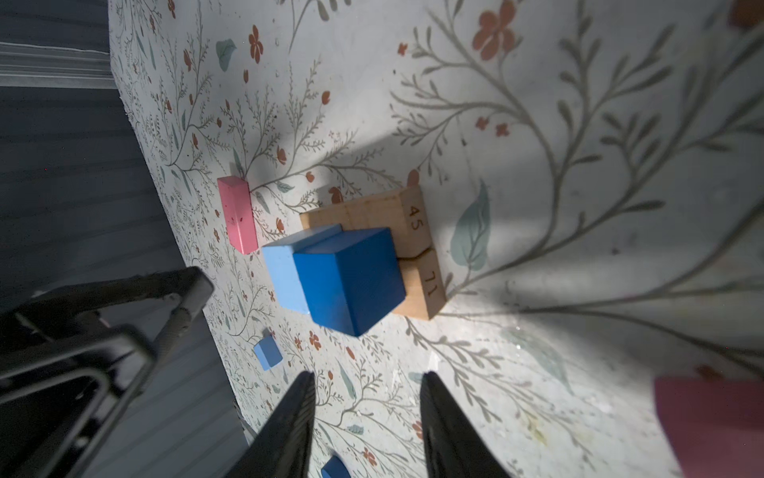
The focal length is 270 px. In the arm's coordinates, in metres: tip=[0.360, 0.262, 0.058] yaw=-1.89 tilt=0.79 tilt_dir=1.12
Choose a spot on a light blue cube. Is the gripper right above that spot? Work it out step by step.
Light blue cube: at (266, 349)
Spot straight below the gripper: (435, 320)
Gap right in the picture ≈ -0.190 m
Gap up in the picture ≈ -0.135 m
Picture right, in the arm's axes = (cos(yaw), sin(yaw)) = (cos(-1.89), sin(-1.89)) = (-0.314, -0.949)
Picture up, in the arm's axes = (-sin(yaw), cos(yaw)) = (0.949, -0.314)
Move = gap right * picture right + gap up * picture up = -0.190 * (-0.314, -0.949) + (-0.135) * (0.949, -0.314) = (-0.068, 0.223) m
Goal = tip + move = (0.360, 0.262) + (-0.068, 0.223) = (0.292, 0.485) m
Distance to move = sqrt((-0.068)^2 + 0.223^2) = 0.233 m
Lined up (within 0.02 m)? 0.233 >= 0.02, so no
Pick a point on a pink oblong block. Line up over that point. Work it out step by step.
Pink oblong block: at (232, 186)
Spot straight below the gripper: (435, 320)
Gap right in the picture ≈ -0.181 m
Gap up in the picture ≈ 0.036 m
Picture right, in the arm's axes = (cos(yaw), sin(yaw)) = (cos(-1.89), sin(-1.89)) = (-0.314, -0.949)
Picture up, in the arm's axes = (-sin(yaw), cos(yaw)) = (0.949, -0.314)
Move = gap right * picture right + gap up * picture up = -0.181 * (-0.314, -0.949) + 0.036 * (0.949, -0.314) = (0.091, 0.160) m
Goal = tip + move = (0.360, 0.262) + (0.091, 0.160) = (0.451, 0.422) m
Distance to move = sqrt(0.091^2 + 0.160^2) = 0.184 m
Lined up before moving (within 0.02 m)? 0.184 >= 0.02, so no
